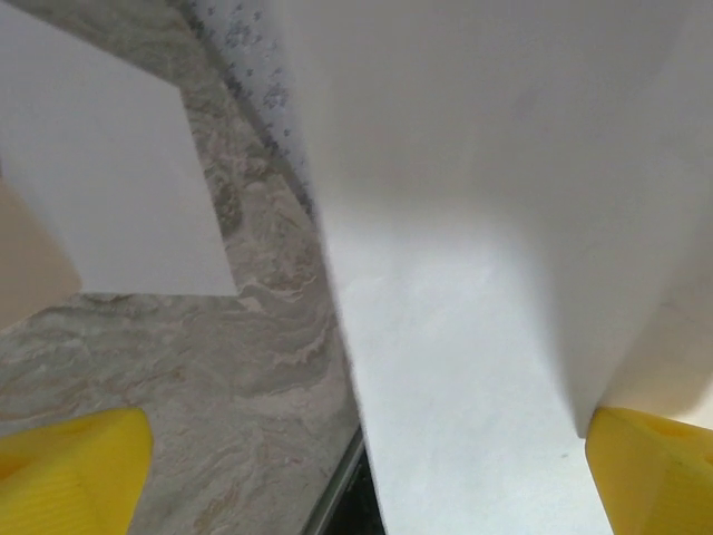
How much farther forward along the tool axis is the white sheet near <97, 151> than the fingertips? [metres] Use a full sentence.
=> In the gripper's forward direction, the gap from the tips to the white sheet near <97, 151> measures 0.352 metres.
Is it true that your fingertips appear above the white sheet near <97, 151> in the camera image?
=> No.
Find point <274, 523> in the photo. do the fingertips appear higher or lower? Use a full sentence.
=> The fingertips are higher in the photo.
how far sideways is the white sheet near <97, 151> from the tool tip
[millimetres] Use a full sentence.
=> To line the gripper up with the white sheet near <97, 151>, it needs to move 260 millimetres left.
